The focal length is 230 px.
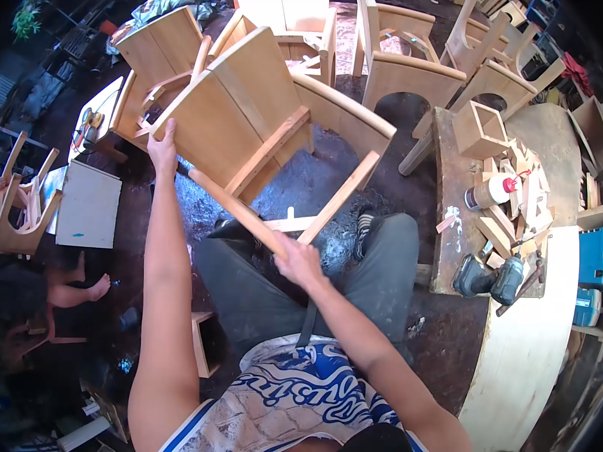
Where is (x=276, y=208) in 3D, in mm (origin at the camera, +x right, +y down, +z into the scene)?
(-129, -89, 1170)

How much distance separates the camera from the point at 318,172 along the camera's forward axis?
117.2cm

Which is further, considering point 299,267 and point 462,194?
point 462,194

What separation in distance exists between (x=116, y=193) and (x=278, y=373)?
176.5 centimetres

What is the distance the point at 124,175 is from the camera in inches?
52.77

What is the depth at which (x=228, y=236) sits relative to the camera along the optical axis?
793mm

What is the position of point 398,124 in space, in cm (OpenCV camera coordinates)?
(59.0, -62.0, 122.7)

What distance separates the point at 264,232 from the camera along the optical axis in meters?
0.55

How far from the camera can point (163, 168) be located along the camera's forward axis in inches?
16.34

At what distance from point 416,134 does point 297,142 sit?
0.69 metres

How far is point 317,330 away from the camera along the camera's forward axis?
19.41 inches

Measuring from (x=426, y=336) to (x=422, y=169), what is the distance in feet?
3.03

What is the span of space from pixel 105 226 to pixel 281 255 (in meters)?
1.60

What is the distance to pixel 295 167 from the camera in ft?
3.91

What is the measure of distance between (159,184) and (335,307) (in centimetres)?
43.8

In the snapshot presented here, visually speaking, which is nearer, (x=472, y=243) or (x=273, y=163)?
(x=472, y=243)

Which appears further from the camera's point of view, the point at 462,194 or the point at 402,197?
the point at 402,197

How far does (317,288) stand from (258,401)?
273 mm

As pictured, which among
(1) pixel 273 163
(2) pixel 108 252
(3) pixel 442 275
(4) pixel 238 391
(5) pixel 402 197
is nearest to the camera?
(4) pixel 238 391

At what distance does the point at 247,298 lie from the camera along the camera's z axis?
54.0 cm

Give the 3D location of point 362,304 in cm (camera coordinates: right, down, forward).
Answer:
(14.6, 18.2, 51.1)

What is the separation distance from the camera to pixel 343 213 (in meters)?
1.14

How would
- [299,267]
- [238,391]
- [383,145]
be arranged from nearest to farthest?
[238,391] < [299,267] < [383,145]
